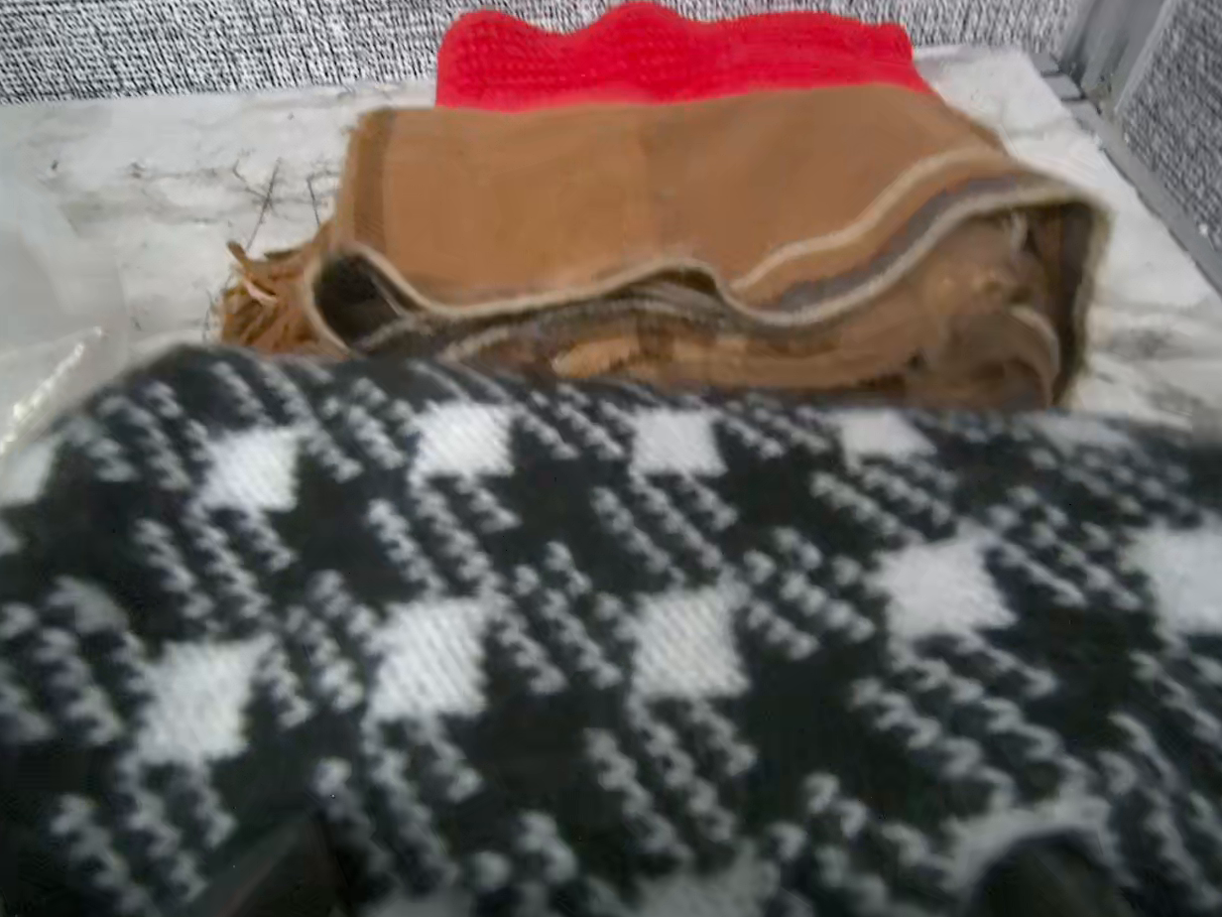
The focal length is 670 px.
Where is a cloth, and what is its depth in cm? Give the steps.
Pixel: (648, 57)
Edge pixels: (437, 61), (910, 43)
Span in pixels = sqrt((910 - 437)^2 + (61 - 43)^2) = 473 px
Actual span: about 22.1 cm
Depth = focal length * actual span / span in pixels = 670 * 22.1 / 473 = 31.3 cm
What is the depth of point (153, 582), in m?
0.098
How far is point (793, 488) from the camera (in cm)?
10.7
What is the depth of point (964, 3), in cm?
33.3
